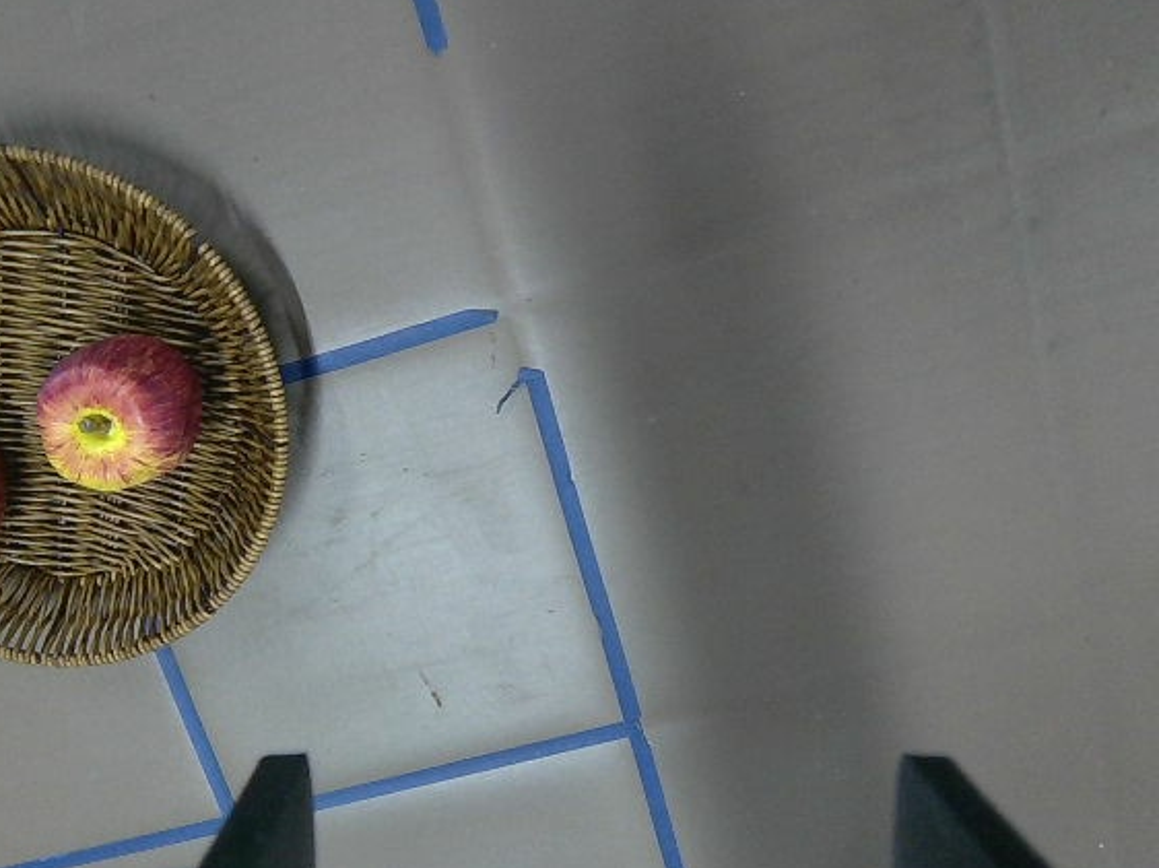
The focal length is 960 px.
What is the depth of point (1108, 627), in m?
0.497
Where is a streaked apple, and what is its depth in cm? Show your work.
Position in the image: (120, 401)
Endpoints: (43, 438), (201, 385)
Span in the image = √((201 − 43)² + (438 − 385)²) = 167 px
True span ≈ 7.0 cm
Distance from the camera = focal length × true span / span in the image = 960 × 7.0 / 167 = 40.2 cm
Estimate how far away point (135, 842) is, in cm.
56.0
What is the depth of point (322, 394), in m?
0.480
